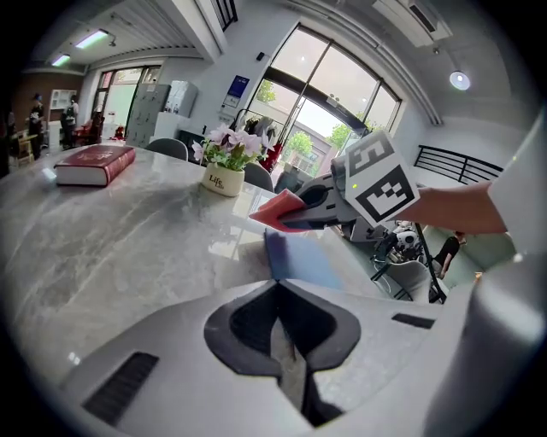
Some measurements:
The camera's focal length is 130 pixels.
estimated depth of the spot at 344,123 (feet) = 8.6
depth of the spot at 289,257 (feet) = 0.8
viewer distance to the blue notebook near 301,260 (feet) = 0.8
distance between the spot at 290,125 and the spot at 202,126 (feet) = 6.4
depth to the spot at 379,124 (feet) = 8.4
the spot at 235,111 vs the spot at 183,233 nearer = spot at 183,233
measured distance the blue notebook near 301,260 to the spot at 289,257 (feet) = 0.1
